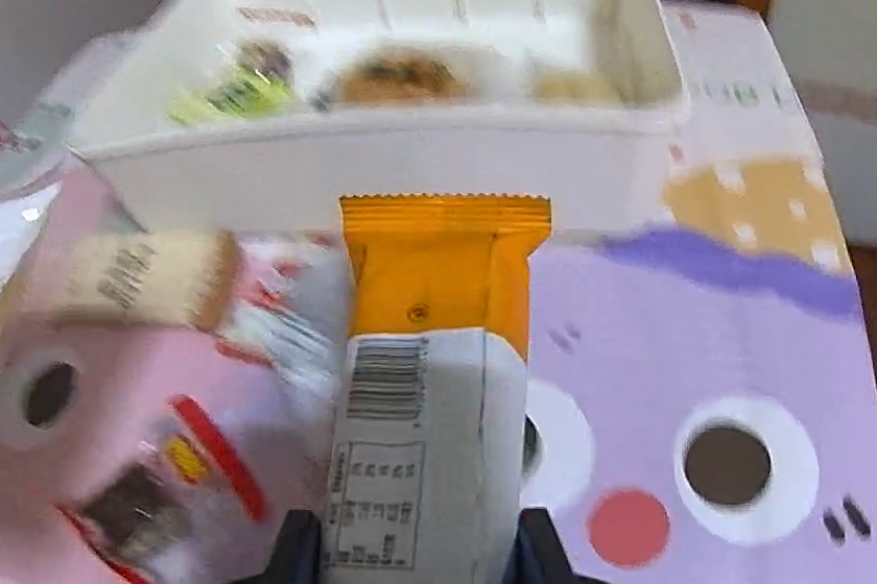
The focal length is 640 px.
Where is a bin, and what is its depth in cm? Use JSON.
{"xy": [394, 165], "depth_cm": 27.9}
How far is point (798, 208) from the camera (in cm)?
30.3
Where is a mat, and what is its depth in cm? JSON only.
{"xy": [726, 321], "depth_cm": 27.5}
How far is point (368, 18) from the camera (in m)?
0.45
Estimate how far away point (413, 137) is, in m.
0.26
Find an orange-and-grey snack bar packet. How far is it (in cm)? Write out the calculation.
Pixel: (428, 426)
Edges: (330, 483), (522, 488)
Apparent span = sqrt((522 - 330)^2 + (488 - 483)^2) = 192 px
True span: about 3.4 cm
Distance from the camera = focal length * true span / apparent span = 640 * 3.4 / 192 = 11.3 cm
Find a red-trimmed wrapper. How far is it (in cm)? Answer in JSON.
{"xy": [173, 481], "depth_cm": 27.8}
